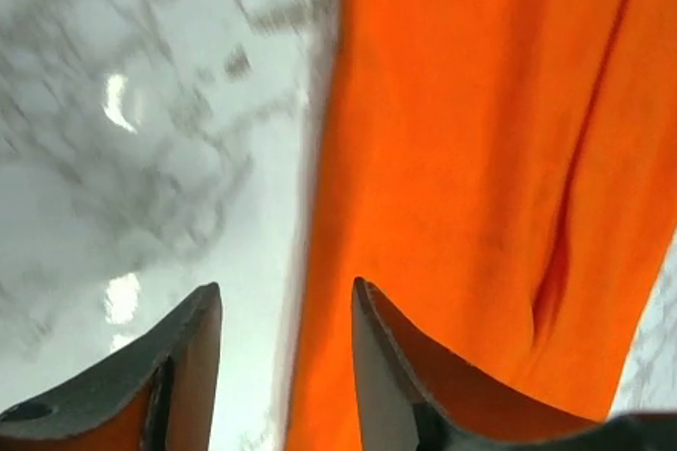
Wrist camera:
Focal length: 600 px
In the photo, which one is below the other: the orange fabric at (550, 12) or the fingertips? the fingertips
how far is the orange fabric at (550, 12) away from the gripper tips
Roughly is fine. 0.13m
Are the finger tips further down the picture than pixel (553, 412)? no
